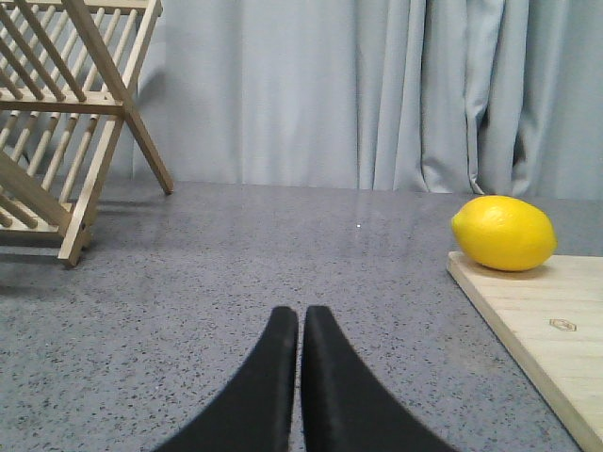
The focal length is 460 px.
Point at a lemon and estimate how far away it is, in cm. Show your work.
Pixel: (501, 231)
Edge pixels: (500, 270), (507, 196)
Size in the image = sqrt((507 - 500)^2 + (270 - 196)^2) = 74 px
Real size ≈ 6.0 cm
Distance from the camera = focal length * real size / size in the image = 460 * 6.0 / 74 = 37.3 cm
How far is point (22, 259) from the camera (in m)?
0.421
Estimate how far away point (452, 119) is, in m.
0.710
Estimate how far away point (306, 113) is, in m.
0.727
